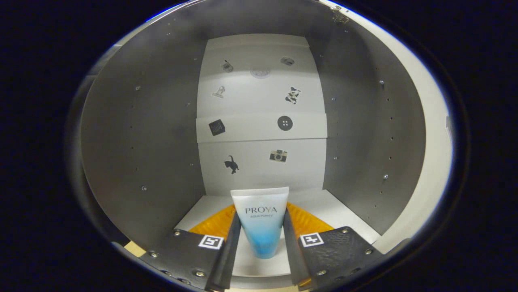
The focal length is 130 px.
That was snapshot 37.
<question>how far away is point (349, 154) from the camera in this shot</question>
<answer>Estimated at 22.5 cm.</answer>
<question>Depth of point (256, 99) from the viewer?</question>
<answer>Looks like 30.8 cm.</answer>
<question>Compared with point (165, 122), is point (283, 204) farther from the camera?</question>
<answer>No.</answer>
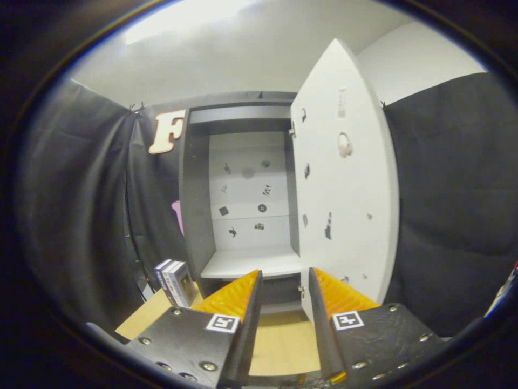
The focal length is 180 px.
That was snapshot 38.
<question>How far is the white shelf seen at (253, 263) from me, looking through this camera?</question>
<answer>58.6 cm.</answer>
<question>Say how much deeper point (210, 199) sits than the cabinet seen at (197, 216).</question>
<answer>About 19.4 cm.</answer>
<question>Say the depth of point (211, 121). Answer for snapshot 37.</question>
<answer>30.8 cm or so.</answer>
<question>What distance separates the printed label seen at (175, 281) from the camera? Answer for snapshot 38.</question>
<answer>It's 65.2 cm away.</answer>
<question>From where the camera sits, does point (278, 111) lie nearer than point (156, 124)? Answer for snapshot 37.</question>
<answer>No.</answer>
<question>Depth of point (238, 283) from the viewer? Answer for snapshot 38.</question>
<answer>Depth: 12.0 cm.</answer>
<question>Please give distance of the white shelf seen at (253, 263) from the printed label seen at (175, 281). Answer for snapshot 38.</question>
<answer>Somewhere around 41.2 cm.</answer>
